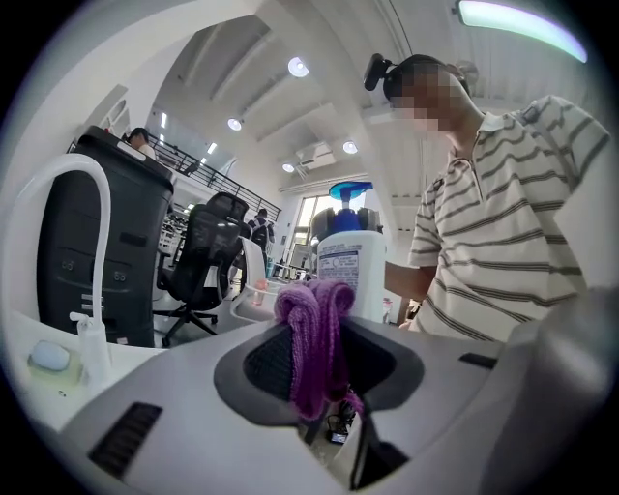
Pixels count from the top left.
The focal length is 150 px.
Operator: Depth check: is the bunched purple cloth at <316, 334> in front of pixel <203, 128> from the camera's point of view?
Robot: yep
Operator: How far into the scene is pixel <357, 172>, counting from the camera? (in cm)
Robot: 493.4 centimetres
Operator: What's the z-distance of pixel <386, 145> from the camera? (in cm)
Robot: 170.3 centimetres
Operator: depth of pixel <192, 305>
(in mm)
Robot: 788 millimetres
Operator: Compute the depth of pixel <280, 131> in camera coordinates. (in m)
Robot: 5.003 metres
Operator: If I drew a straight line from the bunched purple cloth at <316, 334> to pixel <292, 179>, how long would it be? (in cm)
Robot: 783.0 centimetres
